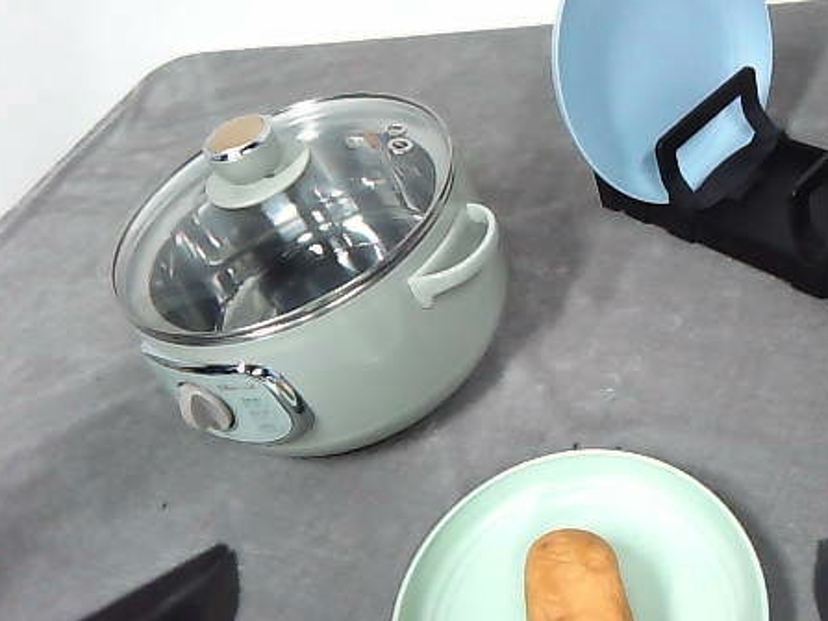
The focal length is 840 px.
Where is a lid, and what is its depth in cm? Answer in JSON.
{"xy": [225, 236], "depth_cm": 61.6}
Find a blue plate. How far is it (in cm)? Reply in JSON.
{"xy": [662, 17], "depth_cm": 61.9}
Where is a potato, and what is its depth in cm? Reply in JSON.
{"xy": [578, 610], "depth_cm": 40.7}
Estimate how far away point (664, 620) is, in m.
0.44
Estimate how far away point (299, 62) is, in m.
1.01
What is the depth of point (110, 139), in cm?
100.8
